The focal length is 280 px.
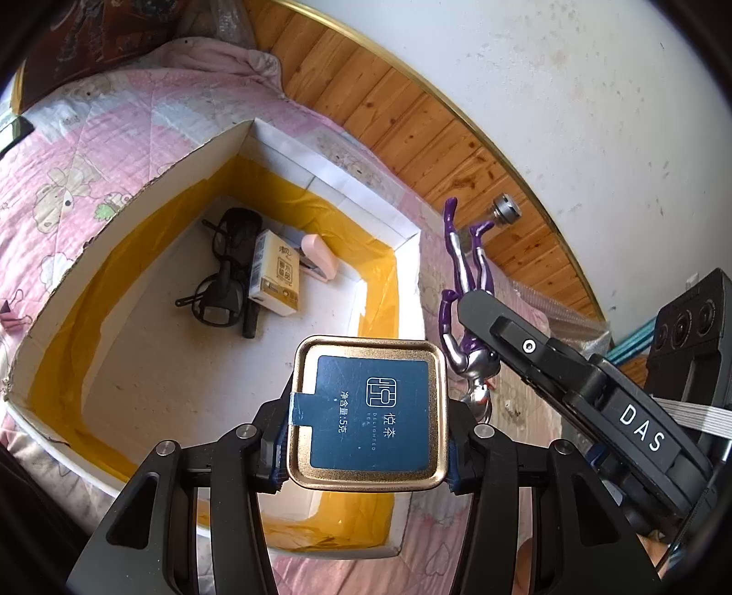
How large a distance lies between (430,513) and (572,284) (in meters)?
0.83

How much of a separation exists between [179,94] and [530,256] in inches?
37.76

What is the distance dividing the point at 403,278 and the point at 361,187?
0.10 metres

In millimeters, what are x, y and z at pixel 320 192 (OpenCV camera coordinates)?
(-45, -119, 284)

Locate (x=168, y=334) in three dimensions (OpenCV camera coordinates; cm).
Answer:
(-17.1, 2.7, 20.6)

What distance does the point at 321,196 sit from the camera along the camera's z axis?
287 millimetres

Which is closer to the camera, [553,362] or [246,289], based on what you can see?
[553,362]

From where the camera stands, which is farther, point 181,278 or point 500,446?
point 181,278

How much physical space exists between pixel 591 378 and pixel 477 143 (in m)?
0.65

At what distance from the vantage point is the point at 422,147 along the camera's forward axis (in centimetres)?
58.5

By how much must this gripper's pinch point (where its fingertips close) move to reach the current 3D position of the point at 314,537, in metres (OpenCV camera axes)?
(-0.030, 0.114, 0.002)

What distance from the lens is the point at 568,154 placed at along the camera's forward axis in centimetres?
48.2

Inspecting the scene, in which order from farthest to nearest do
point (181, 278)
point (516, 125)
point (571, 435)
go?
point (571, 435), point (516, 125), point (181, 278)

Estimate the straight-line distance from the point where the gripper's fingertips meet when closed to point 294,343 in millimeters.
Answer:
169

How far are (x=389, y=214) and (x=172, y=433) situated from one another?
0.975 ft

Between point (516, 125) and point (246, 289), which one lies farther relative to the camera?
point (516, 125)

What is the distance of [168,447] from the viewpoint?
62mm

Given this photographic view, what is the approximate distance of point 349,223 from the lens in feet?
1.02

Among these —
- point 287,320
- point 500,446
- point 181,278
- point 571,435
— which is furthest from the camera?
point 571,435

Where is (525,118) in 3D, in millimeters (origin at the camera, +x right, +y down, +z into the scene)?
(376, -424, 464)

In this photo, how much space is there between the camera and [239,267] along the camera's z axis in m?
0.26

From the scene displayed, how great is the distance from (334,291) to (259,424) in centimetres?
27.5

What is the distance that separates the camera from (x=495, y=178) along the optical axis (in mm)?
593

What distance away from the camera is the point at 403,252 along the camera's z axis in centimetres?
31.4

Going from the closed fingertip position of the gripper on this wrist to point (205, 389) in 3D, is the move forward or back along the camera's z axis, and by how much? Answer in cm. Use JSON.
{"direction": "forward", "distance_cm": 7.7}

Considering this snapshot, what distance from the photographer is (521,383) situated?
56.4 centimetres

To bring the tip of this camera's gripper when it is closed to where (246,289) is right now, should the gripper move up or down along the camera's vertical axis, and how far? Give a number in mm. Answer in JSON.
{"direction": "up", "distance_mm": 49}
